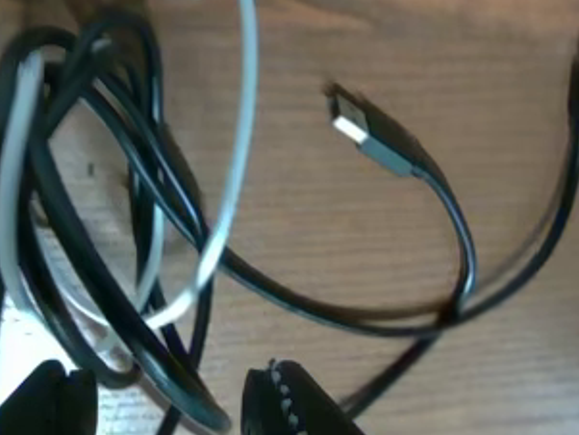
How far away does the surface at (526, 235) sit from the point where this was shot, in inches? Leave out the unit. 10.5
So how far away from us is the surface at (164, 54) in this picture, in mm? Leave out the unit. 181
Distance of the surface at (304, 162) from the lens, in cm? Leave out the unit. 21.3
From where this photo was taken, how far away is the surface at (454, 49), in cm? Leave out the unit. 22.4
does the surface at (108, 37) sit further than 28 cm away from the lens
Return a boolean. False
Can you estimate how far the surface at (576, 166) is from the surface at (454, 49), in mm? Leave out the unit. 74
